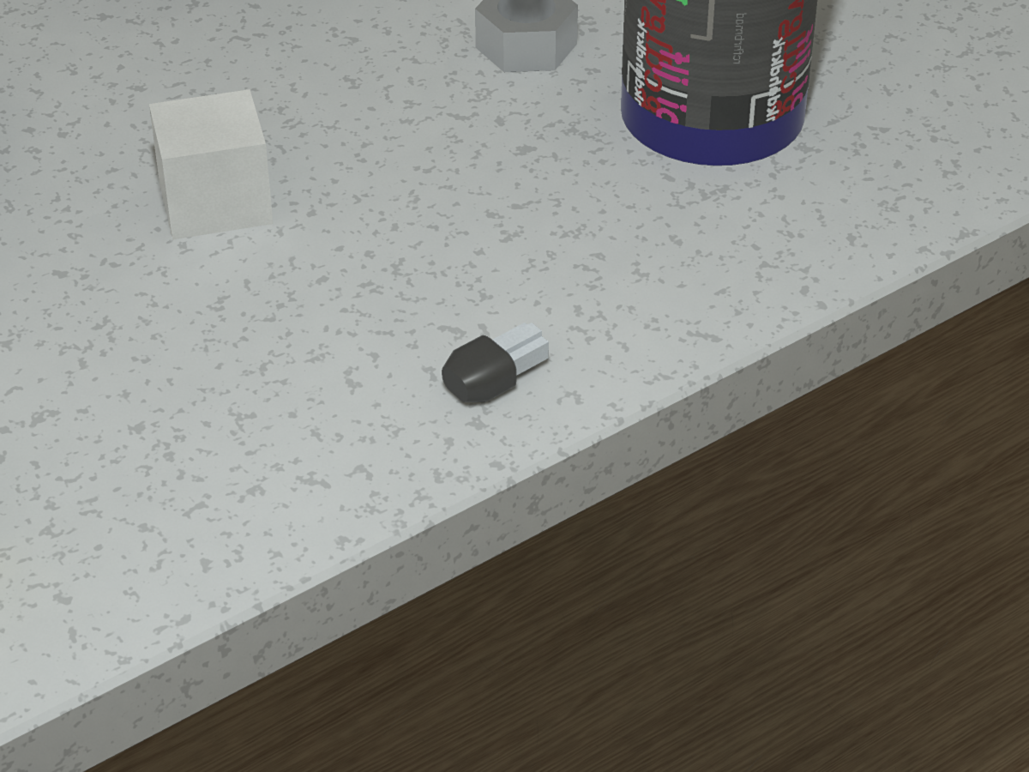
> Length of the straight line joining the nut at (x=526, y=33) and the plug at (x=493, y=363)?
0.171 meters
> Which is closest to the camera between the plug at (x=493, y=363) and the nut at (x=526, y=33)?
the plug
> What depth would a depth sensor at the camera report for point (x=671, y=111)?
0.764 meters
> distance from the block at (x=212, y=164) to point (x=671, y=111)?
0.155 meters
